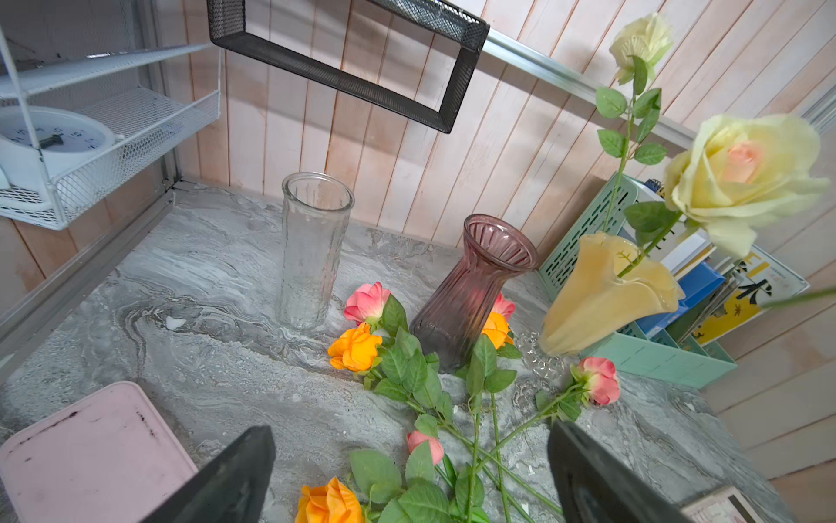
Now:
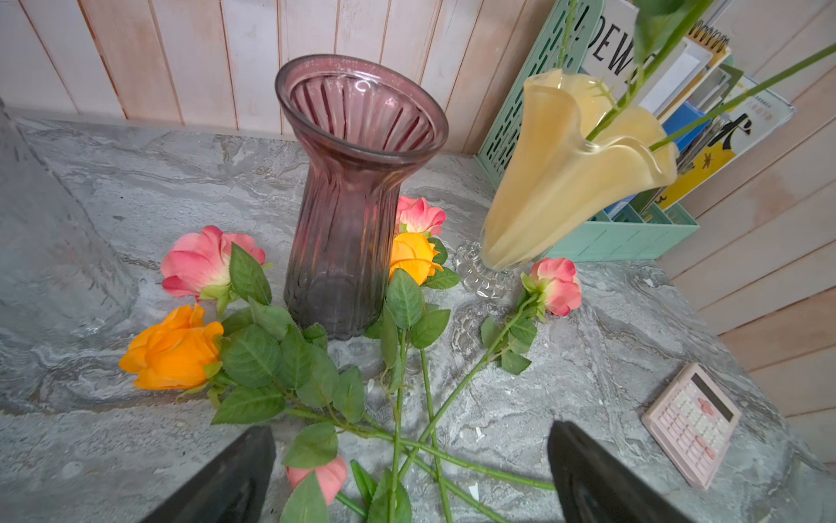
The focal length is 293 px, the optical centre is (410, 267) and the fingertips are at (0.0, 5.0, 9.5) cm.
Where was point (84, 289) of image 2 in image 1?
[304, 303]
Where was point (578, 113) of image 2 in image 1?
[612, 261]
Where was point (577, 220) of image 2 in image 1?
[611, 328]
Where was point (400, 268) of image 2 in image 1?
[485, 334]
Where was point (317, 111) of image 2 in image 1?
[476, 236]
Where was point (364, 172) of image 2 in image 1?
[494, 270]
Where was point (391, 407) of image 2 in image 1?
[470, 426]
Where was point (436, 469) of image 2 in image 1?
[499, 480]
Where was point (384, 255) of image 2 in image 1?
[477, 323]
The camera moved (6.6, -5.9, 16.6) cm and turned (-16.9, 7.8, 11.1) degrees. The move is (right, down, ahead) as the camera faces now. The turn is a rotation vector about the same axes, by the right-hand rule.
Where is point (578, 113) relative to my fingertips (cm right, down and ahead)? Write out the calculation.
Match in image 1: (612, 261)
Lens distortion: small, but non-square pixels can throw off triangulation
Depth ≈ 21.5 cm
Right of the camera ≈ 12.3 cm
Down from the camera ≈ -10.6 cm
Offset = (right, down, depth) - fingertips = (12.3, -10.6, 21.5) - (0.0, 5.0, 9.5) = (12.3, -15.6, 12.0) cm
Would the fingertips close on that exact spot? no
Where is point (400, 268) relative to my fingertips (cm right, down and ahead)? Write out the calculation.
Match in image 1: (485, 334)
Lens distortion: small
Corrected for the turn = (485, 334) rotated by (16.9, -7.8, -11.1) degrees = (446, 235)
Parallax in x = 446 - 400 = 46 px
Pixels from centre = 446 - 410 = 36 px
Depth = (focal length · move right - pixels from centre · move ahead) / parallax = (293 · 6.6 - 36 · 16.6) / 46 = (1933.8 - 597.6) / 46 = 1336.2 / 46 = 29.0 cm
Right of the camera = (x - centre x) · depth / focal length = (400 - 410) · 29.0 / 293 = -1.0 cm
Down from the camera = (y - centre y) · depth / focal length = (268 - 267) · 29.0 / 293 = 0.1 cm
Offset = (right, down, depth) - fingertips = (-1.0, 0.1, 29.0) - (0.0, 5.0, 9.5) = (-1.0, -4.9, 19.5) cm
Would the fingertips close on that exact spot? no
